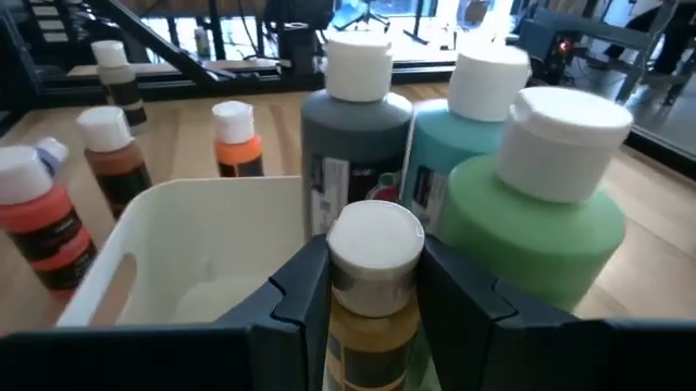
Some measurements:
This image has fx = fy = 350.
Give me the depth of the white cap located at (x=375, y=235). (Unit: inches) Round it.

4 inches

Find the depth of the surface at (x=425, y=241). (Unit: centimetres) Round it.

10 centimetres

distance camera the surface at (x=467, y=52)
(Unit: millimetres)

130 millimetres

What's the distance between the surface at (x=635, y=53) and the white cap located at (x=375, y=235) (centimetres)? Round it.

367 centimetres

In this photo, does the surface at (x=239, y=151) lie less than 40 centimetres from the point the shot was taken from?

Yes

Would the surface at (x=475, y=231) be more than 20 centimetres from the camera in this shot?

No

